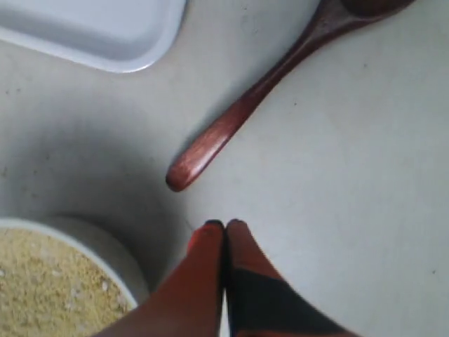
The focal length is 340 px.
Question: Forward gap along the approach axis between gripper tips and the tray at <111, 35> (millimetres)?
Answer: about 95 mm

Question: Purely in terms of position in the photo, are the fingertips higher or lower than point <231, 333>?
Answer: higher

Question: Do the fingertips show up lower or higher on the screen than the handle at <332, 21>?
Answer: lower

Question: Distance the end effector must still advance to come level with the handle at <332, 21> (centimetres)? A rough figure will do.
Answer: about 8 cm

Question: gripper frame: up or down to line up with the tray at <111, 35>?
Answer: up

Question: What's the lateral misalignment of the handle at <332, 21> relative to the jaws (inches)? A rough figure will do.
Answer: 2 in right

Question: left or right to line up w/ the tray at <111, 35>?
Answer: left

